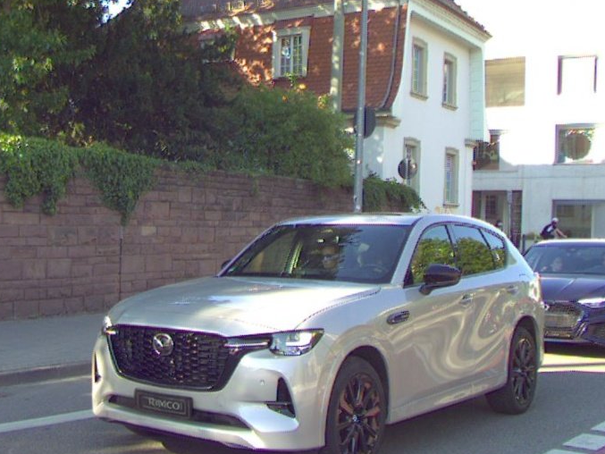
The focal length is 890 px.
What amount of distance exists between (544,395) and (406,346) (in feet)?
10.3

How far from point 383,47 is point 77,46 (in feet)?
38.5

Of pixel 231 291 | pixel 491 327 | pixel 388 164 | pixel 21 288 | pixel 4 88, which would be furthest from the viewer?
pixel 388 164

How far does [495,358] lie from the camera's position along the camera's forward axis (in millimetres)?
7548

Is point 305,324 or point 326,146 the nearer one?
point 305,324

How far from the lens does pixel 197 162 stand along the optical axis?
53.1 feet

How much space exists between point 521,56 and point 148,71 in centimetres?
3448

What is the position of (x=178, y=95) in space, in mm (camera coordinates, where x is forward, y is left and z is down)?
(17921, 2504, -2581)

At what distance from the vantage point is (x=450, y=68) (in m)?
32.4

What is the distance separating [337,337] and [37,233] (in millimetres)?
8031

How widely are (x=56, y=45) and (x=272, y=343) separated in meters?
9.54

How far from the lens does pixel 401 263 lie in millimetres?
6585

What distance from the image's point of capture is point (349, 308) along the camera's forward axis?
578cm

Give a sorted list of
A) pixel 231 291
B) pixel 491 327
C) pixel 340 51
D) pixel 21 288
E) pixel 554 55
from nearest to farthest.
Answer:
pixel 231 291 < pixel 491 327 < pixel 21 288 < pixel 340 51 < pixel 554 55

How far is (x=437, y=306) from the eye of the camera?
671 cm

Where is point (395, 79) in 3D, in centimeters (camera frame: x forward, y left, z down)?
(2664, -254, -408)

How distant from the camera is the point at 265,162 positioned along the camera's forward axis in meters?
20.0

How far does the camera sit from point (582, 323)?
11.8m

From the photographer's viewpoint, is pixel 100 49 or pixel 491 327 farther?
pixel 100 49

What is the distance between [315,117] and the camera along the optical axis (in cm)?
2054

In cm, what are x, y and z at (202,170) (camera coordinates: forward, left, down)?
(1638, 184, -100)

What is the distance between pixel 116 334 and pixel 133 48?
1448 centimetres
